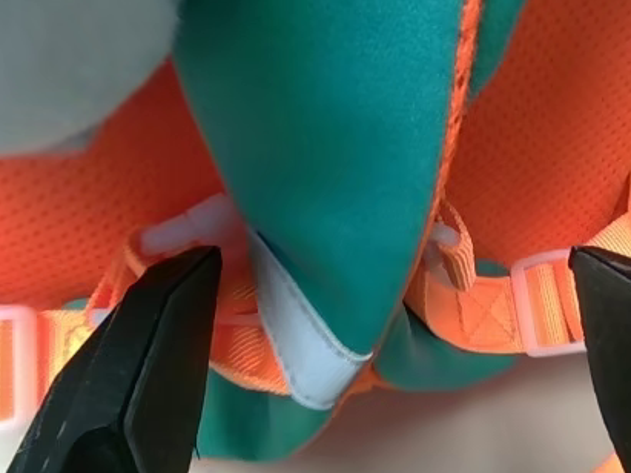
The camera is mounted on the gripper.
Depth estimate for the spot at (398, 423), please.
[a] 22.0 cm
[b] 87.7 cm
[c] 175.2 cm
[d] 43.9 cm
[a]
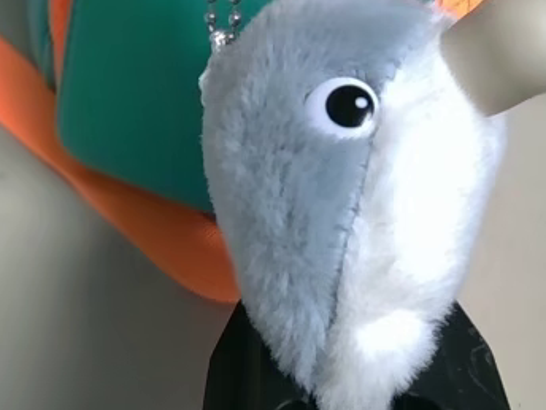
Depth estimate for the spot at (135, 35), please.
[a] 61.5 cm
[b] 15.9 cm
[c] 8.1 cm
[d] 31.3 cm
[b]
